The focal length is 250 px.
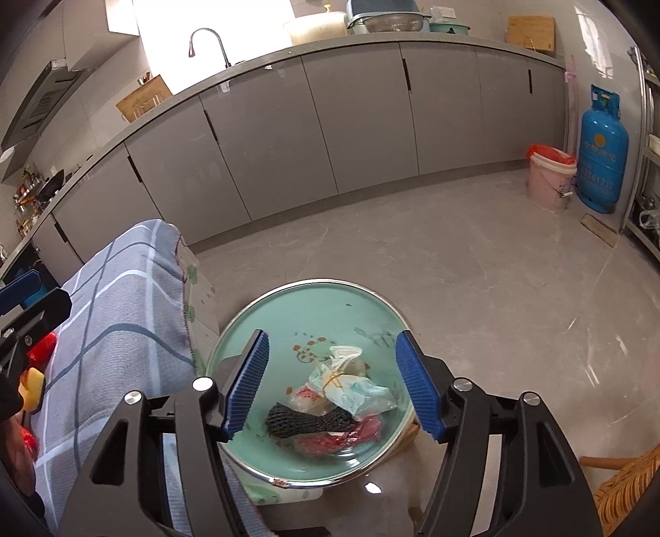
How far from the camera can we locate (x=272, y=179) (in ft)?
3.404

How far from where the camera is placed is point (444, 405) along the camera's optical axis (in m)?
0.065

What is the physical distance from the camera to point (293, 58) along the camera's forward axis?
707mm

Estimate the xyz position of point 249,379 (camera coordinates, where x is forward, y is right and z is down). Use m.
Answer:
(0.085, -0.030, 0.040)

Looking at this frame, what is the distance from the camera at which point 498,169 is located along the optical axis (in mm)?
1123

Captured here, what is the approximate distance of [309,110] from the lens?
864 millimetres

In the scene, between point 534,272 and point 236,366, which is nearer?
point 236,366

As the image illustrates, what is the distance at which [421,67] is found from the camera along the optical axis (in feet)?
2.501

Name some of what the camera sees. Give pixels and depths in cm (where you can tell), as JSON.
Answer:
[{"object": "black foam net", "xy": [305, 421]}, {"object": "crumpled plastic bag", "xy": [351, 384]}, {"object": "green enamel basin", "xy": [288, 305], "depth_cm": 30.6}]

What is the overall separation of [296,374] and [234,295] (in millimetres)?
650

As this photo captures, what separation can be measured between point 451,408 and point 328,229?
105.0 centimetres

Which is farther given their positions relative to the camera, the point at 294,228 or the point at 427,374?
the point at 294,228

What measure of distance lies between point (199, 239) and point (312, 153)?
2.284ft

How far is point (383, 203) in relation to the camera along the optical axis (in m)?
1.137

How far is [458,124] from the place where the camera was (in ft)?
3.107

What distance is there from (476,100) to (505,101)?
213 millimetres

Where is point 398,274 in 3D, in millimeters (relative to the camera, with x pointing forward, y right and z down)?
(819, 223, 8)

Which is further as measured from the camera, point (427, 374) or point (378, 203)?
point (378, 203)
